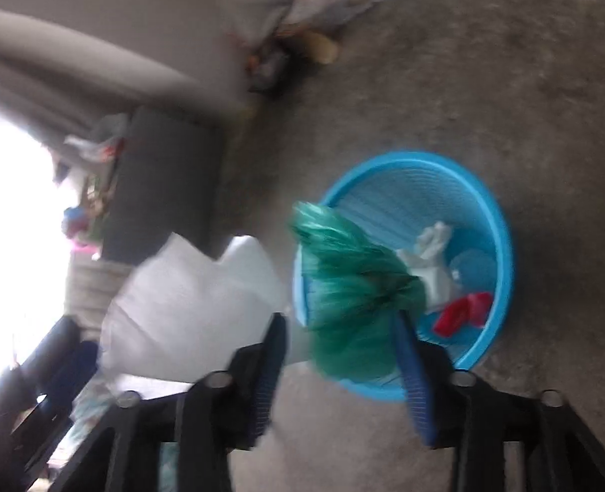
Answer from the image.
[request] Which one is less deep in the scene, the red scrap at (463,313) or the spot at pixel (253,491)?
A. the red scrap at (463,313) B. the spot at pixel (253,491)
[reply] A
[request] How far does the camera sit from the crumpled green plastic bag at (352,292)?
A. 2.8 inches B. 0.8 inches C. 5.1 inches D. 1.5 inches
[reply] C
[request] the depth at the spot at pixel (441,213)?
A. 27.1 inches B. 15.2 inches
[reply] B
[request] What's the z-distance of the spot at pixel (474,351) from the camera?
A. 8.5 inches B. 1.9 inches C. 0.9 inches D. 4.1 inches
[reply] A
